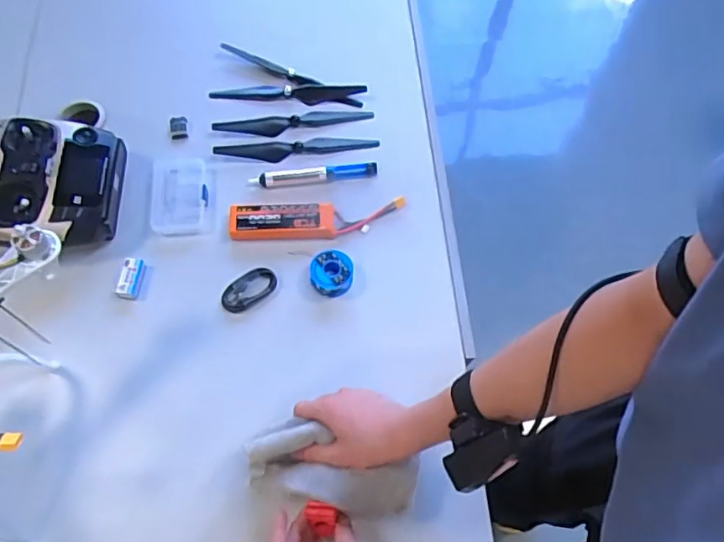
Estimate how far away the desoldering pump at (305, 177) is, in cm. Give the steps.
Endpoints: (249, 182), (377, 169)
Real size ~ 18.3 cm
Size in pixels = sqrt((377 - 249)**2 + (182 - 169)**2) = 129 px
Focal length ~ 550 px
Depth = focal length * real size / size in pixels = 550 * 18.3 / 129 = 78.0 cm
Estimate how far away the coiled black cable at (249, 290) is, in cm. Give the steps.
Endpoints: (222, 306), (274, 273)
Real size ~ 8.0 cm
Size in pixels = sqrt((274 - 222)**2 + (306 - 273)**2) = 62 px
Depth = focal length * real size / size in pixels = 550 * 8.0 / 62 = 71.0 cm
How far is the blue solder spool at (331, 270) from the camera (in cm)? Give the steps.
Endpoints: (331, 250), (331, 297)
Real size ~ 6.2 cm
Size in pixels = 297 - 250 = 47 px
Depth = focal length * real size / size in pixels = 550 * 6.2 / 47 = 72.6 cm
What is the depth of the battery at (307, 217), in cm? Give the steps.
Endpoints: (229, 216), (402, 207)
Real size ~ 23.4 cm
Size in pixels = sqrt((402 - 229)**2 + (216 - 207)**2) = 173 px
Depth = focal length * real size / size in pixels = 550 * 23.4 / 173 = 74.4 cm
